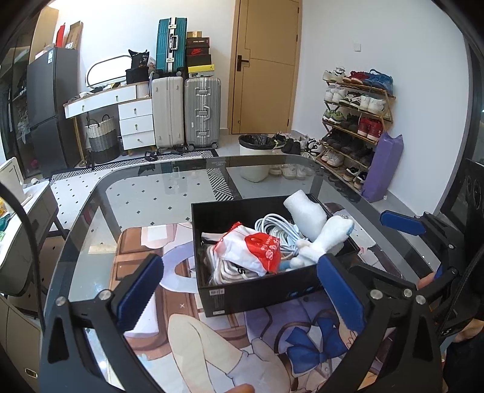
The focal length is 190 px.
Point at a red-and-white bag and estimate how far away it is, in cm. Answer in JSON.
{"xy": [251, 248], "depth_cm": 16.6}
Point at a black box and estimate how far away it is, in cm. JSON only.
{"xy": [247, 290], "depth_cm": 15.3}
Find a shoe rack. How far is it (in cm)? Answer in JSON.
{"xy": [353, 121], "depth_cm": 130.0}
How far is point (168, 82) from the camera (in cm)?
132.7
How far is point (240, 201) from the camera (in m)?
0.239
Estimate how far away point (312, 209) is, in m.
0.211
